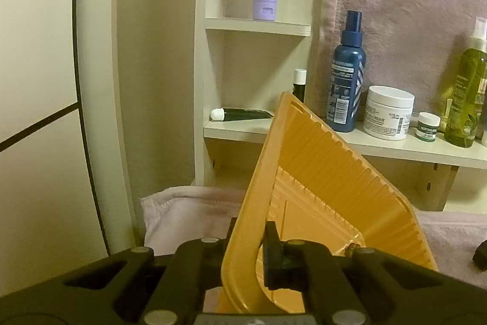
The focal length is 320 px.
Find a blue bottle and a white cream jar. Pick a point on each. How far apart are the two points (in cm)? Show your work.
Blue bottle: pixel (344, 78), depth: about 37.6 cm
White cream jar: pixel (388, 112), depth: about 37.6 cm
Offset across the image: about 7.0 cm
Depth offset = 37.6 - 37.6 = 0.0 cm
Distance = sqrt(offset across the image^2 + depth offset^2) = sqrt(7.0^2 + 0.0^2) = 7.0 cm
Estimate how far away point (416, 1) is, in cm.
36.2
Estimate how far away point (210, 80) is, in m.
0.399
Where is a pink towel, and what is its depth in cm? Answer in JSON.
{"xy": [479, 233], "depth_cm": 35.5}
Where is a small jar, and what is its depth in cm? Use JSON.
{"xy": [428, 128], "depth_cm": 39.0}
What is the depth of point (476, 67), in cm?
34.6
